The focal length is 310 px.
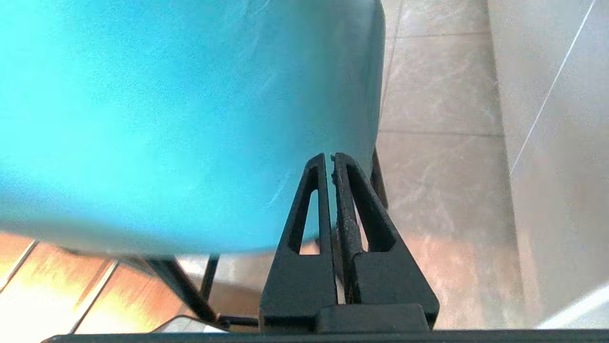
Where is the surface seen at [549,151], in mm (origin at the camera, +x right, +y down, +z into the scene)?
(422, -37, 525)

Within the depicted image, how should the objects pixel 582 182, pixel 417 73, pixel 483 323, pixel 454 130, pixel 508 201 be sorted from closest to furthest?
pixel 582 182 < pixel 483 323 < pixel 508 201 < pixel 454 130 < pixel 417 73

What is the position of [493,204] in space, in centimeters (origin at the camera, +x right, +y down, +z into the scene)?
(49.8, 8.3, 80.7)

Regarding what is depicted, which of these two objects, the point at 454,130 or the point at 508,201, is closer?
the point at 508,201

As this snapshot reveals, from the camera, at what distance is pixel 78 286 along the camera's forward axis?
0.949 metres

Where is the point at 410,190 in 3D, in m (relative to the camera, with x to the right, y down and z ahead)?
(0.305, 0.052, 0.895)

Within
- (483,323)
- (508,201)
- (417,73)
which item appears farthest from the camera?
(417,73)

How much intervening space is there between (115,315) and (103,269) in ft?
0.568

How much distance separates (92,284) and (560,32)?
1319mm

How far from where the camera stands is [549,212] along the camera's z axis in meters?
0.496

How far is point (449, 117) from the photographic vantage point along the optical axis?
103.0 cm

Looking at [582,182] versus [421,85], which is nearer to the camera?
[582,182]

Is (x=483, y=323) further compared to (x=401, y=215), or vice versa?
(x=401, y=215)

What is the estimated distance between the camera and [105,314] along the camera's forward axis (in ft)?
2.859

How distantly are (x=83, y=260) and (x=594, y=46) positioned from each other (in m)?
1.347

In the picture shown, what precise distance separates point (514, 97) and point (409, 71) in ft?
1.711

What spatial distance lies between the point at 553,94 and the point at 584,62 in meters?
0.102

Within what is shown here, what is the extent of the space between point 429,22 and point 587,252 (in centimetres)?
131.6

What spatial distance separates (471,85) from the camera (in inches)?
43.13

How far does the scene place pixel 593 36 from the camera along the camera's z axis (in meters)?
0.420

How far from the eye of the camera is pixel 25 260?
1075mm

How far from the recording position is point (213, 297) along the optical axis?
32.48 inches

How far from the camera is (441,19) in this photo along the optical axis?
139.8cm
